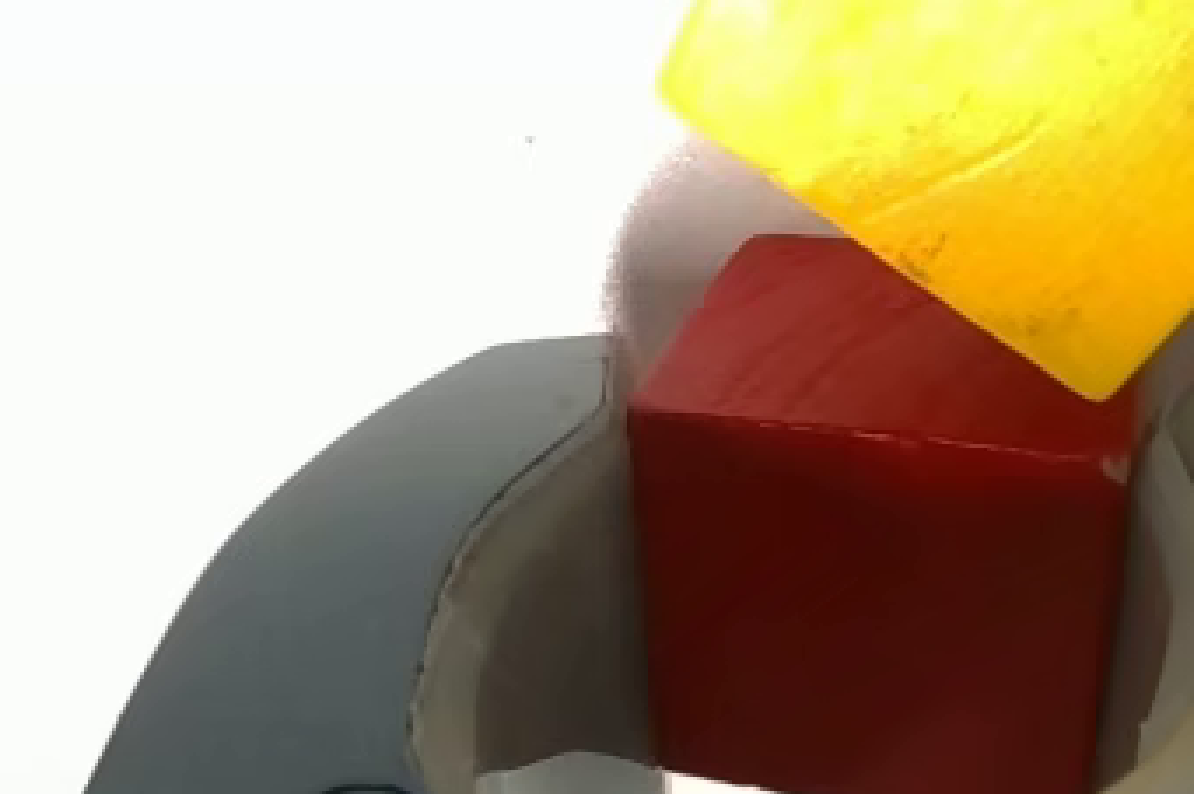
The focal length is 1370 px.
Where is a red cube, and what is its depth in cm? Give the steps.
Pixel: (877, 508)
Endpoints: (635, 492), (1120, 567)
Size in pixels = √((1120 − 635)² + (567 − 492)²) = 491 px
Actual size ≈ 3.8 cm
Depth = focal length × actual size ÷ size in pixels = 1370 × 3.8 ÷ 491 = 10.6 cm
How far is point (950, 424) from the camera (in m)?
0.10
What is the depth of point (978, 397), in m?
0.11
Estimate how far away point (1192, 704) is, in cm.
7.1
